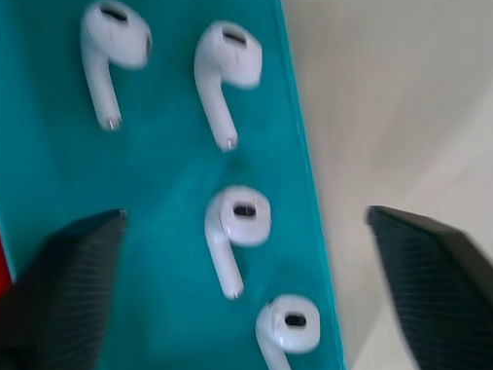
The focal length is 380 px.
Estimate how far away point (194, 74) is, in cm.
12.1
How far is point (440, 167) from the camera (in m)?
0.126
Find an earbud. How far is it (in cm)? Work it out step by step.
Position in the image: (228, 55)
Endpoints: (208, 121), (241, 27)
Size in the image = sqrt((241 - 208)^2 + (121 - 27)^2) = 100 px
True size ≈ 3.0 cm
Distance = focal length * true size / size in the image = 380 * 3.0 / 100 = 11.4 cm
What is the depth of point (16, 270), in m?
0.081
